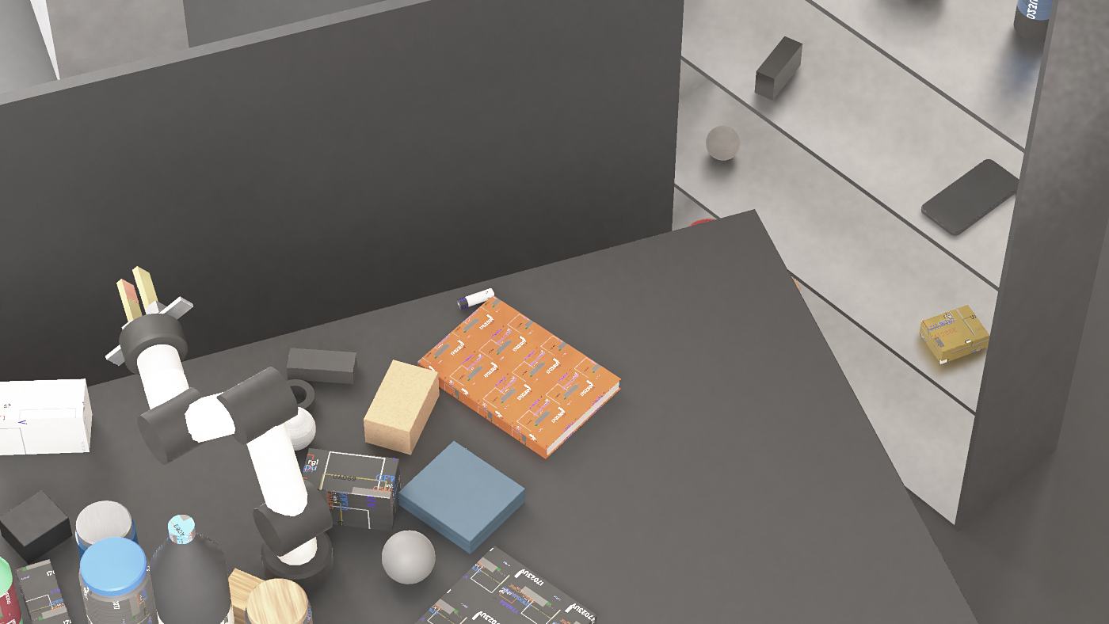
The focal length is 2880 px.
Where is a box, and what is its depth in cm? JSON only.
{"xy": [462, 496], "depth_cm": 364.9}
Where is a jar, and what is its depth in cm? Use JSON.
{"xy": [117, 584], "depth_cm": 342.7}
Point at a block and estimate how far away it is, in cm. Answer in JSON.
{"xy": [322, 366], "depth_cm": 378.9}
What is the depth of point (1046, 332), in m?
4.339
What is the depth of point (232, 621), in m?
3.409
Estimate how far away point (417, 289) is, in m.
4.379
